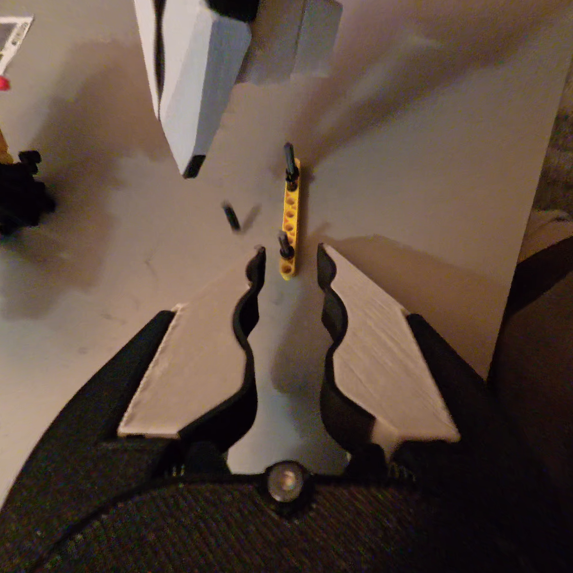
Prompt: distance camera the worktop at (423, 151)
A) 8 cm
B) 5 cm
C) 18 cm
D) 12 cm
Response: C

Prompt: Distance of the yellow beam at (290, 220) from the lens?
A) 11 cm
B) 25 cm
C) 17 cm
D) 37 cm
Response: C

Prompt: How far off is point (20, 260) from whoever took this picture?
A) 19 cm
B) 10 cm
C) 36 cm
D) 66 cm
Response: A

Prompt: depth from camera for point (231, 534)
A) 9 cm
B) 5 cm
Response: B

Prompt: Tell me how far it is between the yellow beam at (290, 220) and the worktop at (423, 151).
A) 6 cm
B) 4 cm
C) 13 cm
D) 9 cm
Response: D

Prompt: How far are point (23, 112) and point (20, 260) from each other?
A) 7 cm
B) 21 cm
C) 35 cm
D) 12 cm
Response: D

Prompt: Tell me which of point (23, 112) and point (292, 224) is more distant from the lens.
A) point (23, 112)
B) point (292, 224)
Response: A

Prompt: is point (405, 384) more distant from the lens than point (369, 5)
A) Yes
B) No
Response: B

